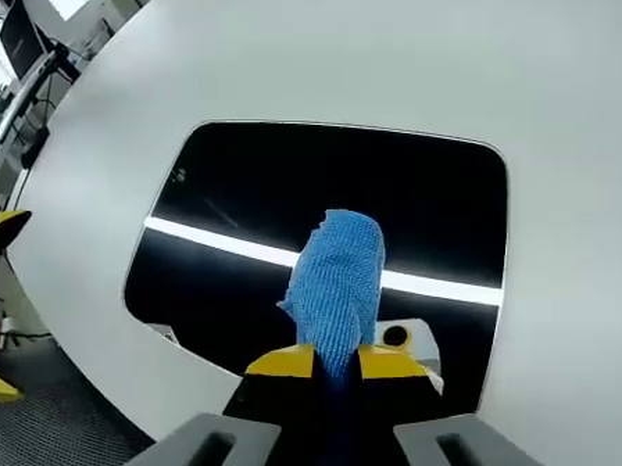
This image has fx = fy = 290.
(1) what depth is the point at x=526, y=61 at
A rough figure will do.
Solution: 16 cm
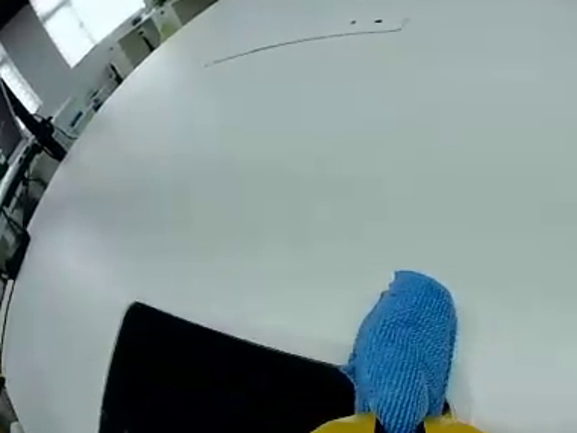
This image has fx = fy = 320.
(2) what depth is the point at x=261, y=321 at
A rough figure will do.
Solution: 16 cm
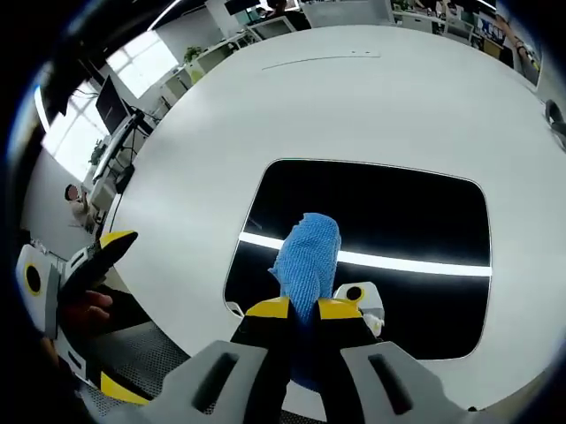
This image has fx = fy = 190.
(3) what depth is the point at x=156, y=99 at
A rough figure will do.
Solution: 263 cm
